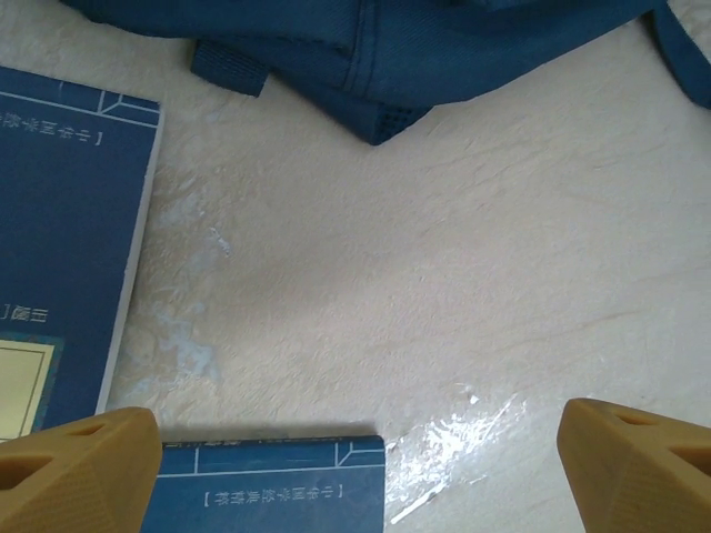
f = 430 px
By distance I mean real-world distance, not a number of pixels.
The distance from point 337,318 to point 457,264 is 5.5 cm.
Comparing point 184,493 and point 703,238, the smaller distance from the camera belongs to point 184,493.
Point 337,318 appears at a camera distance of 17.0 cm.
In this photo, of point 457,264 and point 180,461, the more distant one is point 457,264.
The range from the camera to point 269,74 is 16.7 cm.
